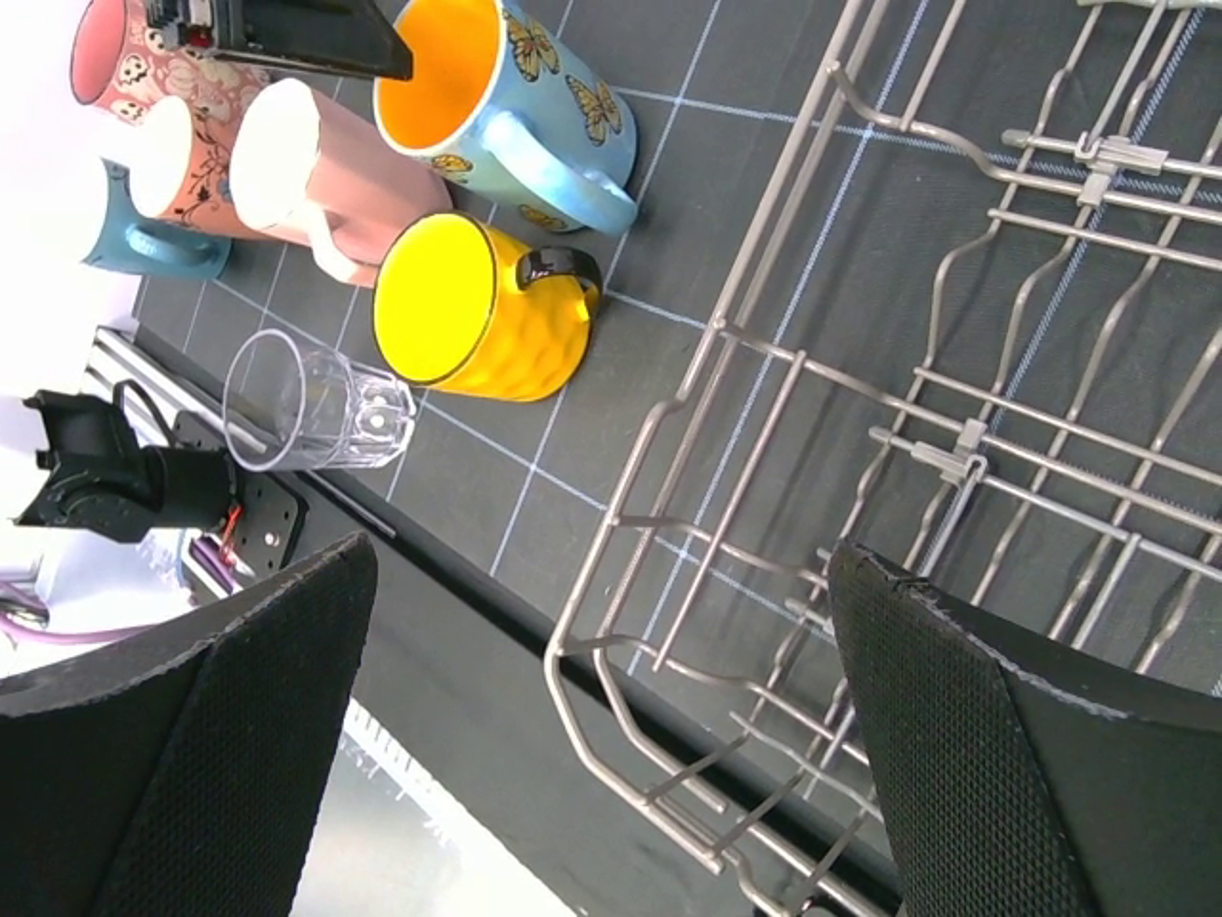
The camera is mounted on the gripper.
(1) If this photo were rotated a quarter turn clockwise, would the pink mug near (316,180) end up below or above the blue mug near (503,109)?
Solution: above
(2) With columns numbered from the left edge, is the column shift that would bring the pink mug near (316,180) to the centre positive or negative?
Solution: positive
